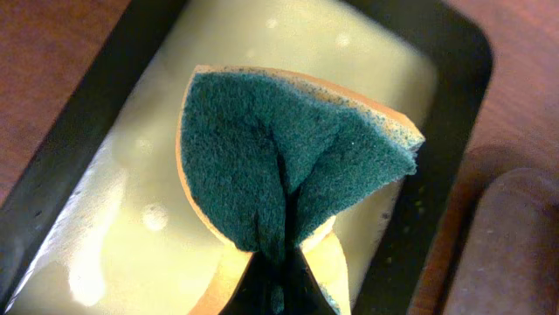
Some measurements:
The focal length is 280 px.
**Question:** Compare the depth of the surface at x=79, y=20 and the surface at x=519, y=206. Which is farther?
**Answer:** The surface at x=519, y=206.

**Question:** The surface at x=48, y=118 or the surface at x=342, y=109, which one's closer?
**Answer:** The surface at x=342, y=109.

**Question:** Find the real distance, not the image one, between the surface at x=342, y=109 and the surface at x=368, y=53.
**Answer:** 13.1 centimeters.

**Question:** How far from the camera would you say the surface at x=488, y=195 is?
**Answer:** 21.3 centimeters.

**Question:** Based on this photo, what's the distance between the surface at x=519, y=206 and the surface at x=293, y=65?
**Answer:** 20.6 centimeters.

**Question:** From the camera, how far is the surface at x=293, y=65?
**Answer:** 18.4 centimeters.

